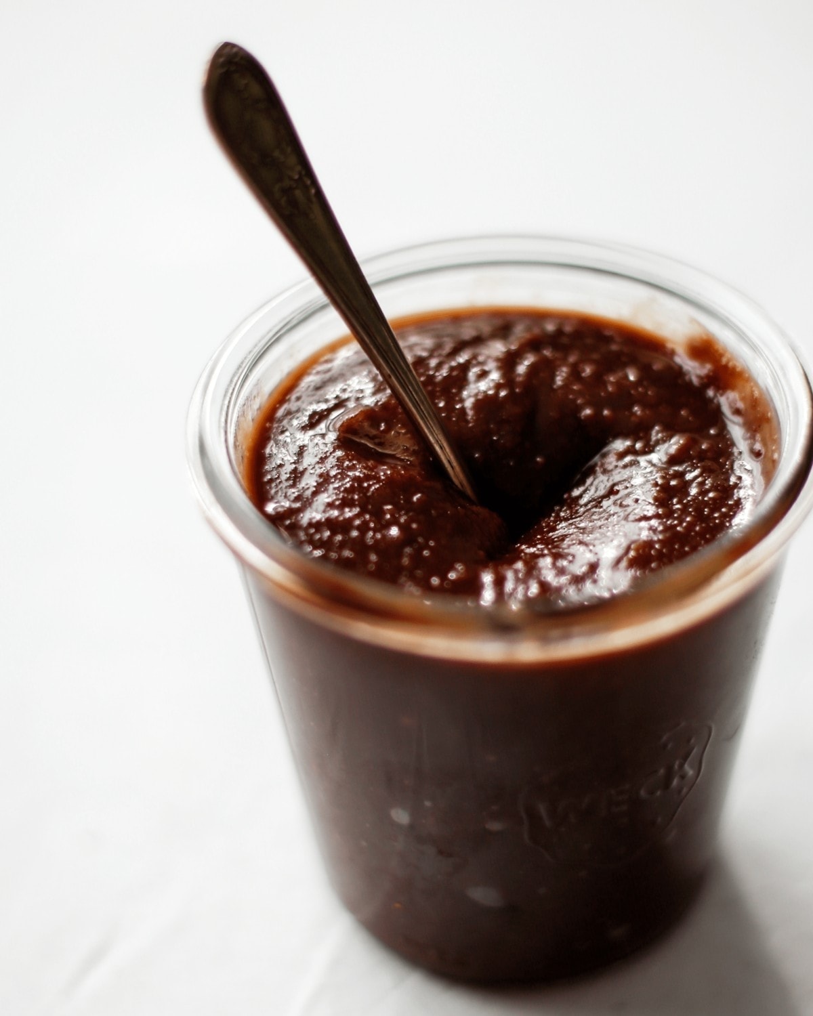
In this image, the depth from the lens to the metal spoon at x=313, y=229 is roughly 26 cm.
